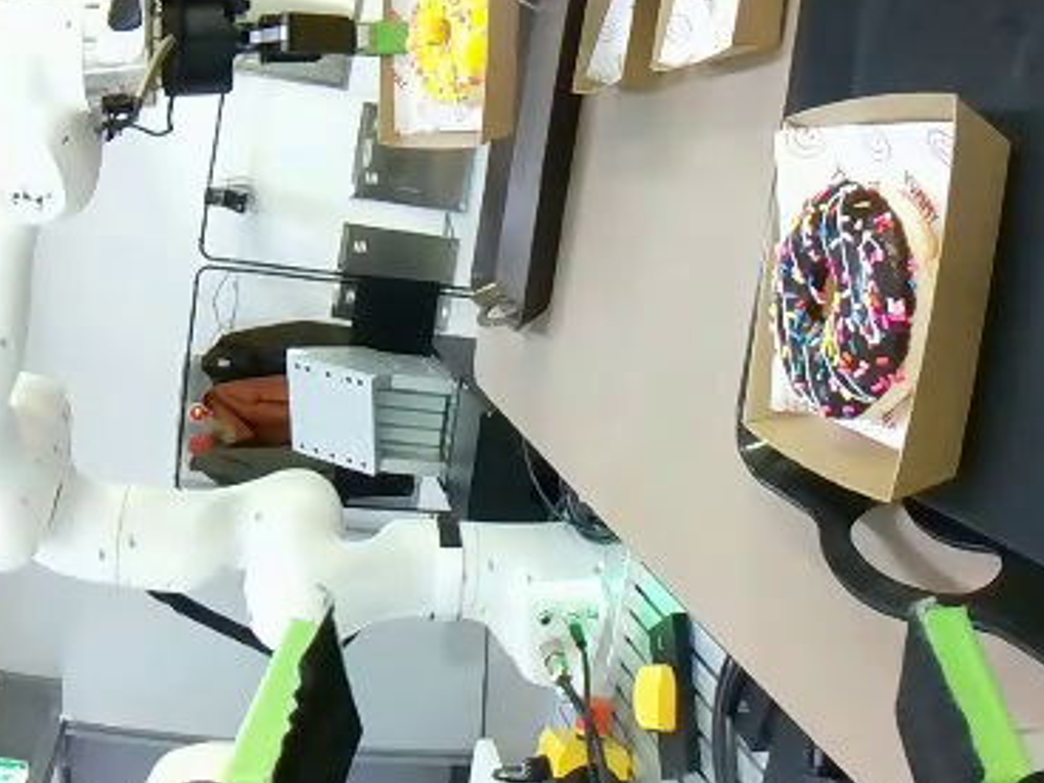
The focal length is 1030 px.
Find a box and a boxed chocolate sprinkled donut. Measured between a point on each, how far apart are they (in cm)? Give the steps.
Box: pixel (866, 466), depth ≈ 38.0 cm
Boxed chocolate sprinkled donut: pixel (886, 211), depth ≈ 37.3 cm
Difference across the image ≈ 9.6 cm
Depth difference = 38.0 - 37.3 = 0.7 cm
Straight-line distance = sqrt(difference across the image^2 + depth difference^2) = sqrt(9.6^2 + 0.7^2) = 9.6 cm
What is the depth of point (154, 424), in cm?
439.1
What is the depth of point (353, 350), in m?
2.453
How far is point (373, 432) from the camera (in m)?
2.160
